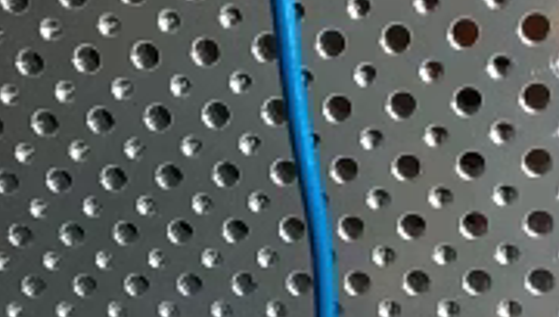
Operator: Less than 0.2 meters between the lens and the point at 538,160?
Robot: Nope
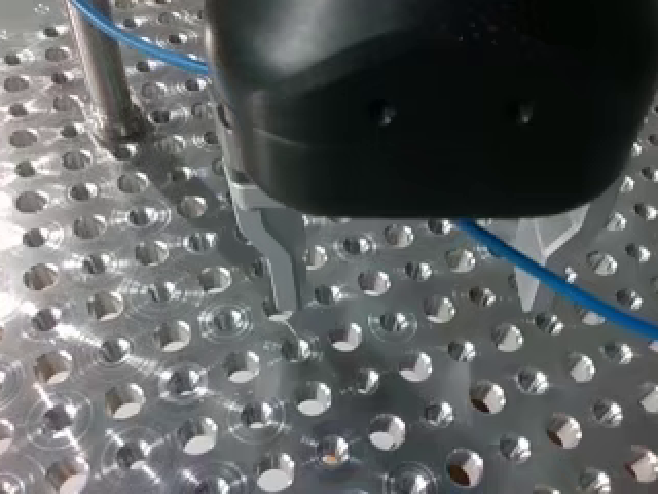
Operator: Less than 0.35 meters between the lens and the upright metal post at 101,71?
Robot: Yep
